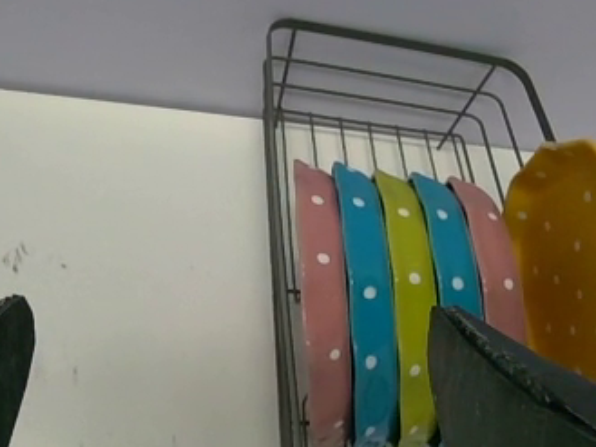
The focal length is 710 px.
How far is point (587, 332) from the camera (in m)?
0.403
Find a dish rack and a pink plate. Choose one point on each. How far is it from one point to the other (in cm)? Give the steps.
Dish rack: at (365, 100), depth ≈ 67.7 cm
Pink plate: at (317, 207), depth ≈ 41.0 cm
Difference across the image ≈ 13.0 cm
Depth difference = 67.7 − 41.0 = 26.7 cm
Total distance = √(difference across the image² + depth difference²) = √(13.0² + 26.7²) = 29.7 cm
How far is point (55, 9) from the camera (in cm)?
56.7
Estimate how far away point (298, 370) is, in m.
0.551
